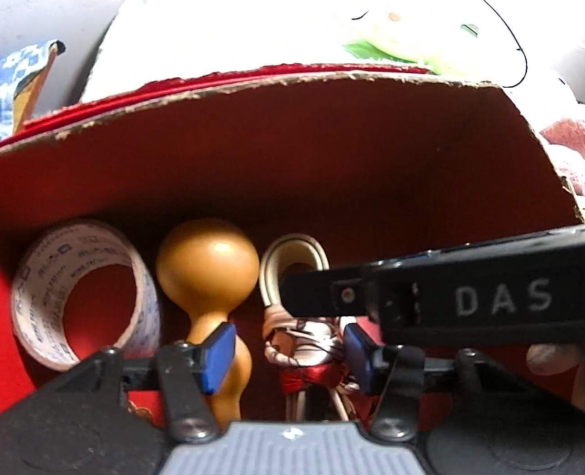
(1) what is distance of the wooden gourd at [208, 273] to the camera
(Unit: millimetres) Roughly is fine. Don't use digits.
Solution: One hundred seventy-one millimetres
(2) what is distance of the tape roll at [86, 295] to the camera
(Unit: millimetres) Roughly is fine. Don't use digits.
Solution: Two hundred millimetres
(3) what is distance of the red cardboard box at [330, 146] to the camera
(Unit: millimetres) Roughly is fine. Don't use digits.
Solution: One hundred seventy-seven millimetres
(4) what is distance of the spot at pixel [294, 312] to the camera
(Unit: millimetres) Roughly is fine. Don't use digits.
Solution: One hundred thirty-six millimetres
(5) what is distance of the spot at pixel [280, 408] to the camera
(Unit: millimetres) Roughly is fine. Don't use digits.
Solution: One hundred eighty-seven millimetres
